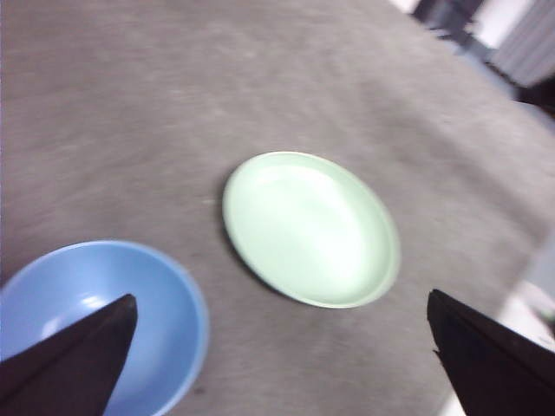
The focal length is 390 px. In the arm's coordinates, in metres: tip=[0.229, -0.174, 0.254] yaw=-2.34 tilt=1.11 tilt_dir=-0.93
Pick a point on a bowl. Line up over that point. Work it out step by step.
Bowl: pixel (158, 323)
Spot straight below the gripper: below the picture
Error right in the picture ≈ -0.040 m
Error up in the picture ≈ 0.083 m
Picture right, in the arm's axes = (cos(yaw), sin(yaw)) = (cos(-2.34), sin(-2.34)) = (-0.696, -0.718)
Picture up, in the arm's axes = (-sin(yaw), cos(yaw)) = (0.718, -0.696)
Move = error right × picture right + error up × picture up = -0.040 × (-0.696, -0.718) + 0.083 × (0.718, -0.696) = (0.087, -0.029) m
Goal = tip + move = (0.229, -0.174) + (0.087, -0.029) = (0.316, -0.203) m
Length of the move = √(0.087² + (-0.029)²) = 0.092 m
Lined up already (within 0.02 m)? 0.092 ≥ 0.02, so no
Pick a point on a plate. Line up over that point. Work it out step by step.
Plate: pixel (311, 227)
Spot straight below the gripper: below the picture
Error right in the picture ≈ 0.105 m
Error up in the picture ≈ 0.228 m
Picture right, in the arm's axes = (cos(yaw), sin(yaw)) = (cos(-2.34), sin(-2.34)) = (-0.696, -0.718)
Picture up, in the arm's axes = (-sin(yaw), cos(yaw)) = (0.718, -0.696)
Move = error right × picture right + error up × picture up = 0.105 × (-0.696, -0.718) + 0.228 × (0.718, -0.696) = (0.091, -0.234) m
Goal = tip + move = (0.229, -0.174) + (0.091, -0.234) = (0.320, -0.408) m
Length of the move = √(0.091² + (-0.234)²) = 0.251 m
Lined up already (within 0.02 m)? 0.251 ≥ 0.02, so no
